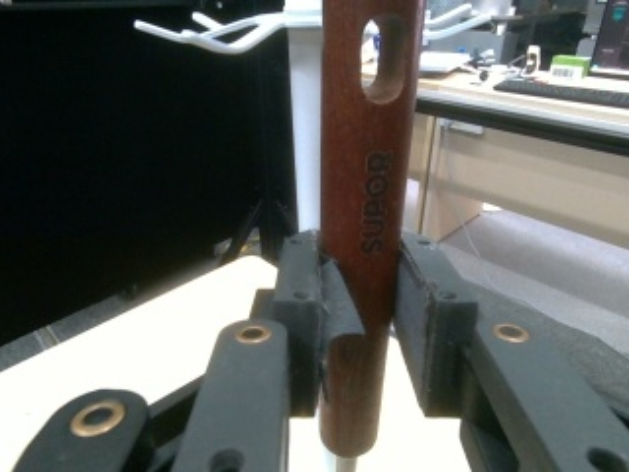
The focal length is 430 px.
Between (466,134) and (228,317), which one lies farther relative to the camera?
(466,134)

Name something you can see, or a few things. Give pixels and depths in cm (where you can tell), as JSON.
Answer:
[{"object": "white hooks", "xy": [203, 34]}, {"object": "dark red-brown wooden handle", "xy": [370, 177], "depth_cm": 8.6}]

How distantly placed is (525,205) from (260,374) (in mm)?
1706

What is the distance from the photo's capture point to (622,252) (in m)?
1.972

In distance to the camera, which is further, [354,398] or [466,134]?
[466,134]

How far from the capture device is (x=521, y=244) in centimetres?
202.0

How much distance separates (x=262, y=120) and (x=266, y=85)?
117 millimetres

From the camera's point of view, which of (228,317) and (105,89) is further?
(105,89)

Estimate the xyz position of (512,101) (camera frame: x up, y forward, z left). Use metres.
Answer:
(0.435, 1.373, -0.639)

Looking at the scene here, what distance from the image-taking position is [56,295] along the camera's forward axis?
1.118 metres

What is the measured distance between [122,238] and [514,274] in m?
1.538

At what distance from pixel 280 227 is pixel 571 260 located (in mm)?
1326

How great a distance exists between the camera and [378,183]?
0.087 meters

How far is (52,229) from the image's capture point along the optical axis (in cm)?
105.0

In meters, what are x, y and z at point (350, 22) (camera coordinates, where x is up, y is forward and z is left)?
(0.038, 0.077, -0.007)

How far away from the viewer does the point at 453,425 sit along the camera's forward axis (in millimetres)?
486

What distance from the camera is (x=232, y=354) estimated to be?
0.065m

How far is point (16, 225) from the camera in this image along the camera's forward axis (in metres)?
0.990
